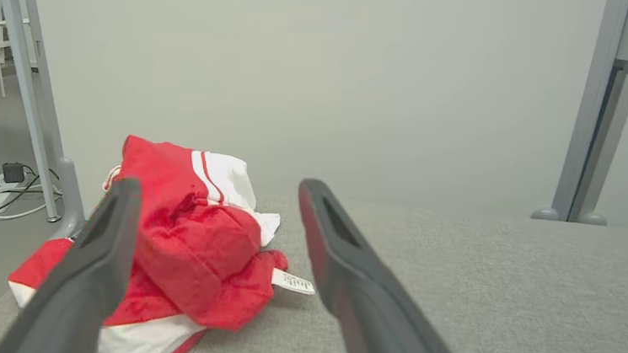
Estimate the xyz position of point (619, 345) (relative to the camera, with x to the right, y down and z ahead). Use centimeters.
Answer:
(19.4, 10.9, 30.0)

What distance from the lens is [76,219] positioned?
0.89 m

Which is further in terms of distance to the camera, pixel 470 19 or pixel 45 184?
pixel 45 184

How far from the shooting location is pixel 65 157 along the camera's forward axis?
0.86 meters

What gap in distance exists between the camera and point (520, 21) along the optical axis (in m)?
0.66

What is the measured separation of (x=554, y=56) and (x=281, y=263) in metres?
0.56

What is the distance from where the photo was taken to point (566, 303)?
336mm

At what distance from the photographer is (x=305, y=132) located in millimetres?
764

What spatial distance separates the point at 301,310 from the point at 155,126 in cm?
61.3

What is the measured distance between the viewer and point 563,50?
666 millimetres

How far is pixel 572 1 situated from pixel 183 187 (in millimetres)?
632

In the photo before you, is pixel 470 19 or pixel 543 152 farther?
pixel 543 152

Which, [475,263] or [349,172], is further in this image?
[349,172]

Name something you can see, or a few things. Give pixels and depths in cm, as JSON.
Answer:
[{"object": "garment", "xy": [191, 251], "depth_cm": 24.0}]

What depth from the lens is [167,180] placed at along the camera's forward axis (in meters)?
0.28

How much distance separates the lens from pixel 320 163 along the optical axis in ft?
2.57

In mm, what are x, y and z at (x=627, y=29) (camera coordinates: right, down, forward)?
(440, -209, 652)

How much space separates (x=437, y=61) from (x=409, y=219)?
0.34 meters
